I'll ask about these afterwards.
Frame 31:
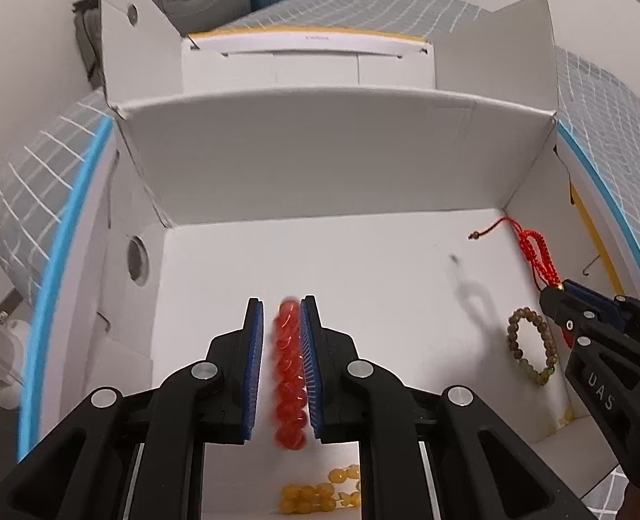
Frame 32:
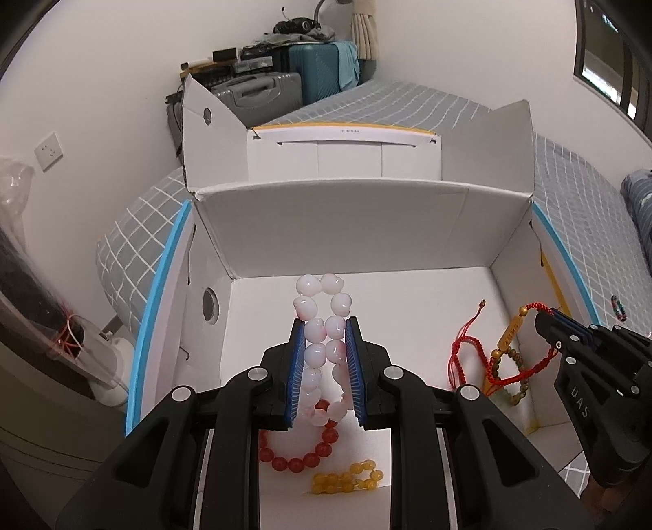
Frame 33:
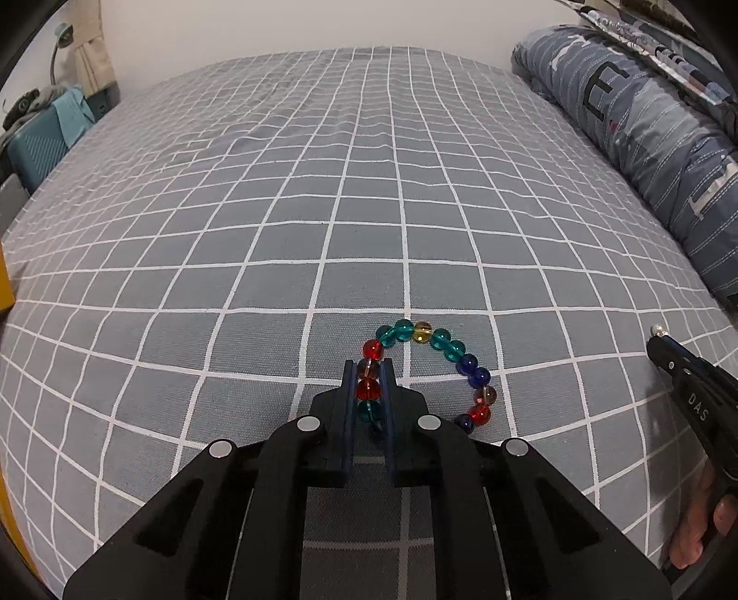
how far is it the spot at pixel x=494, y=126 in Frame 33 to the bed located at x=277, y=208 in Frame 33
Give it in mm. 396 millimeters
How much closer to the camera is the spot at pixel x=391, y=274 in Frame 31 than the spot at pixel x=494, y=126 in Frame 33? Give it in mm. 121 millimeters
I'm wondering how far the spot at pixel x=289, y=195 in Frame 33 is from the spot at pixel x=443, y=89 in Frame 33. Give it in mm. 486 millimeters
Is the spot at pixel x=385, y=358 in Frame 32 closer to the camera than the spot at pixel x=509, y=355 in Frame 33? yes
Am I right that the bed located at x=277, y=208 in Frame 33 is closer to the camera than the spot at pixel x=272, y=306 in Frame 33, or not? no
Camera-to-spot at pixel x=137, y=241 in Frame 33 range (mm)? 181 millimeters
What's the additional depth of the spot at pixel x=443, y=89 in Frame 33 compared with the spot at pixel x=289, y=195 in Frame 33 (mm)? 239 millimeters
